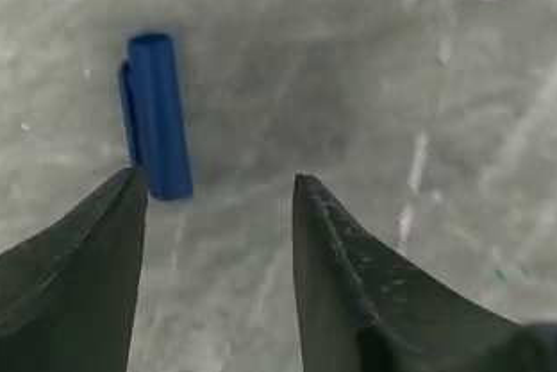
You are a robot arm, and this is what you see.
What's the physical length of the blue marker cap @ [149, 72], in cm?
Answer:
4.2
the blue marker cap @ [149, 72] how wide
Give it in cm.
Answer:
1.4
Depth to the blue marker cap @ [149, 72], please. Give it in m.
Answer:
0.168
